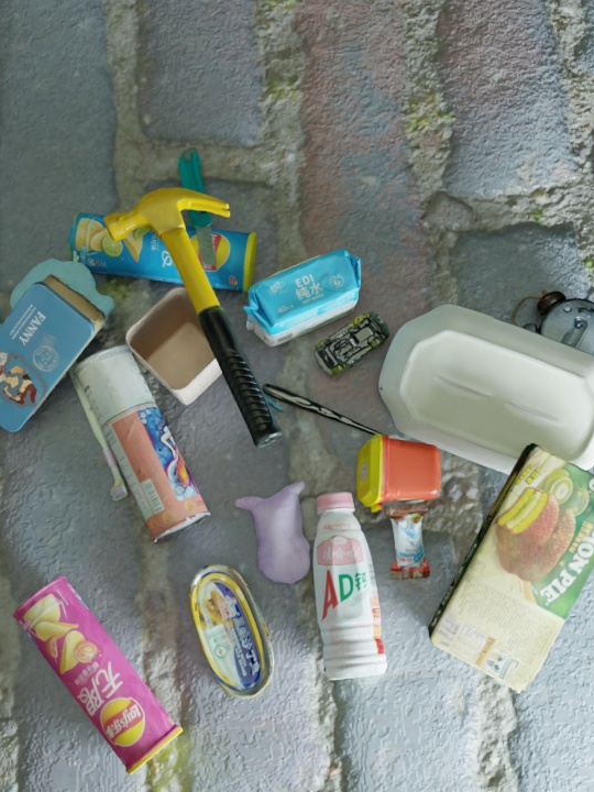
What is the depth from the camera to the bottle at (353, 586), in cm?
109.4
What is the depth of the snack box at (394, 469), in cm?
110.6
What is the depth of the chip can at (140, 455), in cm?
112.6
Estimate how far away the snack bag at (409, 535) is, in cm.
110.0
